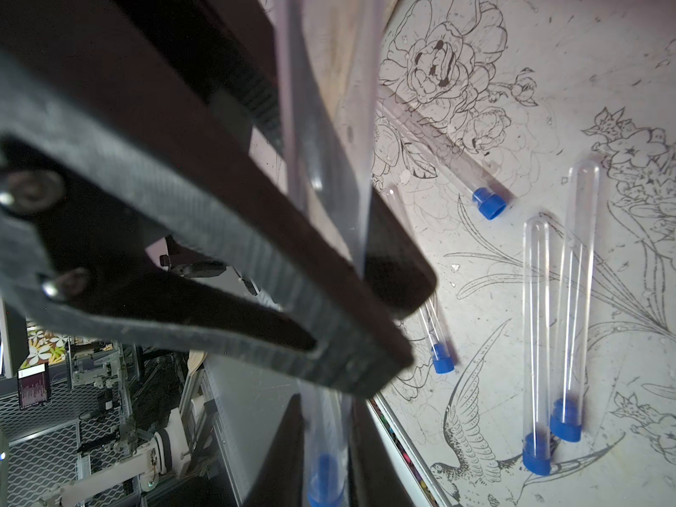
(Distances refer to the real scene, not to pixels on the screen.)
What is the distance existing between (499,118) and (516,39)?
46 millimetres

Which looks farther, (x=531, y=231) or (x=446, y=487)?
(x=446, y=487)

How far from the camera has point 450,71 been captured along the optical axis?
0.749 feet

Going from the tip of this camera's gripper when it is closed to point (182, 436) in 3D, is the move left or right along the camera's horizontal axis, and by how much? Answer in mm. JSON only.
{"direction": "left", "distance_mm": 468}

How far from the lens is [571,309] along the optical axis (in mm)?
188

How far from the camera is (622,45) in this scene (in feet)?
0.529

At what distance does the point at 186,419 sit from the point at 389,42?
99.4cm

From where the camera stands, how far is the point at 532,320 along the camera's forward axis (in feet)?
0.670

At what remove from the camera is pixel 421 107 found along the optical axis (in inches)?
9.76

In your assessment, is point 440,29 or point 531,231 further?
point 440,29

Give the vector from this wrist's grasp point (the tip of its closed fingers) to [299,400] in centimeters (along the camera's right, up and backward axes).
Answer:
(-0.9, 0.6, 0.5)

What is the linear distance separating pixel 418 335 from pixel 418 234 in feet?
0.291

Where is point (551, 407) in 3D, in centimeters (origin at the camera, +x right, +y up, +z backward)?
(14.2, -9.6, -19.9)

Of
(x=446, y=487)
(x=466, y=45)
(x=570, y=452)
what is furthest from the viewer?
(x=446, y=487)

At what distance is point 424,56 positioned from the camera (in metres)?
0.242

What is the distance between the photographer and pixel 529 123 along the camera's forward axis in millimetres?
195

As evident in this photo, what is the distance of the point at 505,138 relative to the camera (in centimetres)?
20.5

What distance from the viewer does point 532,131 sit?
7.64 inches

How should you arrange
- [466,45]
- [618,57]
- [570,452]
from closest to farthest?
[618,57]
[570,452]
[466,45]

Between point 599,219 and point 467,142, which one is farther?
point 467,142

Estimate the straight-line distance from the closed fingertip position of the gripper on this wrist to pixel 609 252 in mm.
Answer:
186

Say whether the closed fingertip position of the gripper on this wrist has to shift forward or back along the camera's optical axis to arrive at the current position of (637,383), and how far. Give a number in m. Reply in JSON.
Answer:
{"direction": "forward", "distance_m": 0.075}

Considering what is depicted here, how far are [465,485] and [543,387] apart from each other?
116 mm

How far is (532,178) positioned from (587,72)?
6.0cm

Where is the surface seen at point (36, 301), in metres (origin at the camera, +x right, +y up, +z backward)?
(-0.058, -0.009, -0.052)

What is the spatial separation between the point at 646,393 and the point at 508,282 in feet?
0.278

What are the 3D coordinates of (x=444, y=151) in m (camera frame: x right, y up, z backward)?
(0.086, 0.077, -0.234)
